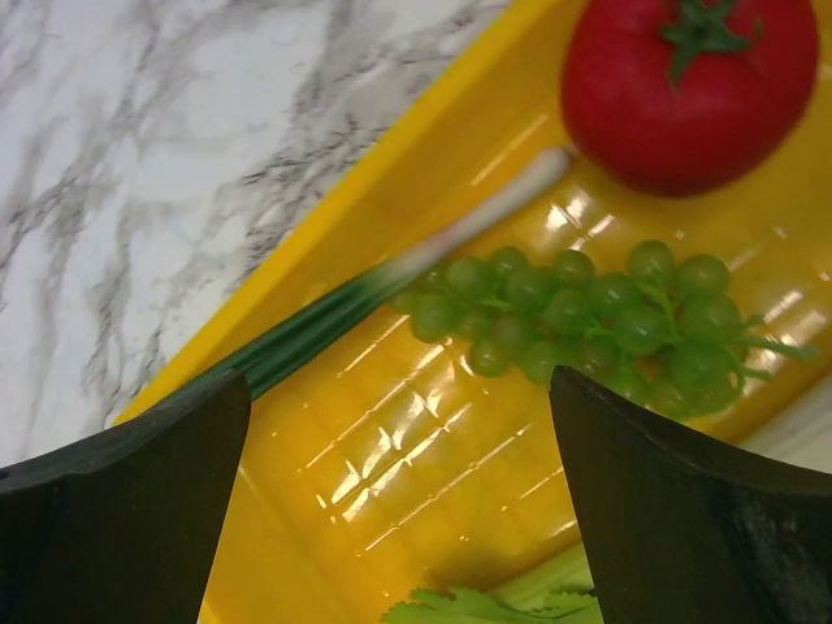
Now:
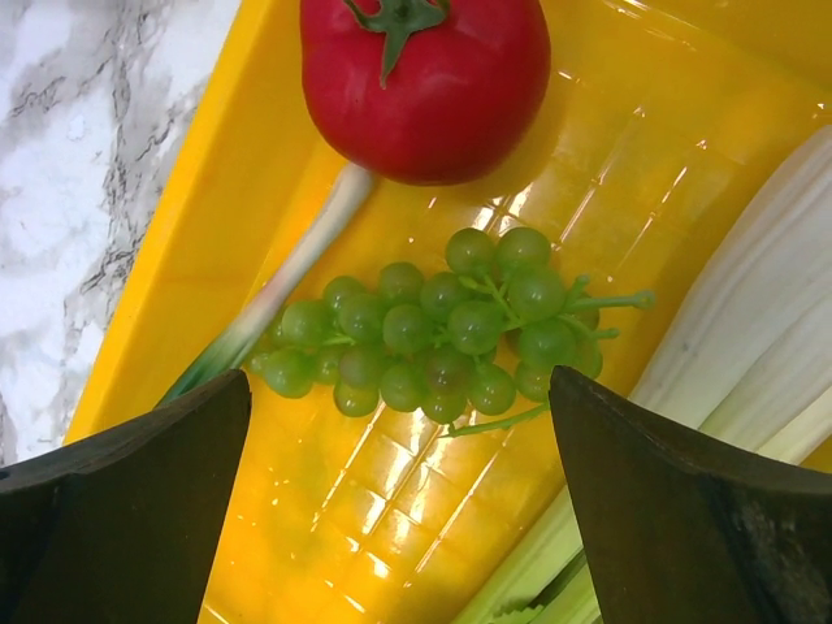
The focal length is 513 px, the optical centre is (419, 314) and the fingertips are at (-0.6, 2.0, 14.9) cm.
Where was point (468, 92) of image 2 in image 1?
[738, 120]
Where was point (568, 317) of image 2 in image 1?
[727, 348]
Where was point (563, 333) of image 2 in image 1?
[719, 360]
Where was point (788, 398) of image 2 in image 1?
out of view
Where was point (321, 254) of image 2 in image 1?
[499, 220]
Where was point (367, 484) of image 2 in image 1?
[459, 441]
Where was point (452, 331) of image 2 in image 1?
[618, 328]
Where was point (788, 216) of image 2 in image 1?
out of view
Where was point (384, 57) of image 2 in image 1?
[669, 65]
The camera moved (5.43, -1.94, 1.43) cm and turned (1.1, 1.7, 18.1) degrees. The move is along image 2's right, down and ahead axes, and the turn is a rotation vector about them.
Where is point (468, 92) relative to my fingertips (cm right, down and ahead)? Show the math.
Match in image 1: (738, 120)
Lens distortion: small
Without the rotation = (738, 120) rotated by (-1.1, -1.7, -18.1) degrees = (643, 49)
Parallax in x = 643 - 468 = 175 px
Pixels from centre = 643 - 419 = 224 px
Depth = (focal length × move right - pixels from centre × move ahead) / parallax = (513 × 5.43 - 224 × 1.43) / 175 = (2785.59 - 320.32) / 175 = 2465.27 / 175 = 14.1 cm
Right of the camera = (x - centre x) × depth / focal length = (468 - 419) × 14.1 / 513 = 1.3 cm
Down from the camera = (y - centre y) × depth / focal length = (92 - 314) × 14.1 / 513 = -6.1 cm
From the fingertips = (right, down, depth) - fingertips = (1.3, -6.1, 14.1) - (-0.6, 2.0, 14.9) = (1.9, -8.1, -0.8) cm
Would the fingertips close on that exact spot? no
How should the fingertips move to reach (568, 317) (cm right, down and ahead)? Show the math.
Match in image 1: (727, 348)
Lens distortion: small
Without the rotation = (727, 348) rotated by (-1.1, -1.7, -18.1) degrees = (704, 264)
Parallax in x = 704 - 568 = 136 px
Pixels from centre = 704 - 419 = 285 px
Depth = (focal length × move right - pixels from centre × move ahead) / parallax = (513 × 5.43 - 285 × 1.43) / 136 = (2785.59 - 407.55) / 136 = 2378.04 / 136 = 17.5 cm
Right of the camera = (x - centre x) × depth / focal length = (568 - 419) × 17.5 / 513 = 5.1 cm
Down from the camera = (y - centre y) × depth / focal length = (317 - 314) × 17.5 / 513 = 0.1 cm
From the fingertips = (right, down, depth) - fingertips = (5.1, 0.1, 17.5) - (-0.6, 2.0, 14.9) = (5.7, -1.9, 2.6) cm
Would the fingertips close on that exact spot? no
